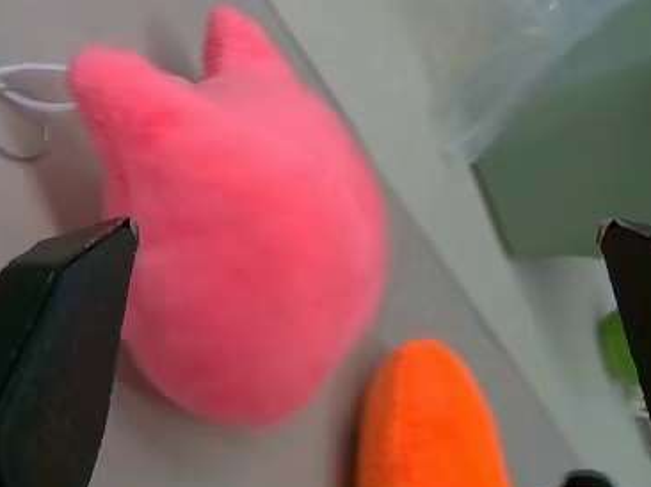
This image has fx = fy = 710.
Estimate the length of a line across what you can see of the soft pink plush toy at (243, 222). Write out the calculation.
Actual span ≈ 9.6 cm
Endpoints: (204, 44), (286, 417)
Apparent span = √((286 - 204)² + (417 - 44)²) = 382 px
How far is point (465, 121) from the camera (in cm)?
41.3
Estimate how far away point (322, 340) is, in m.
0.166
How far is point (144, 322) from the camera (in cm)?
14.3
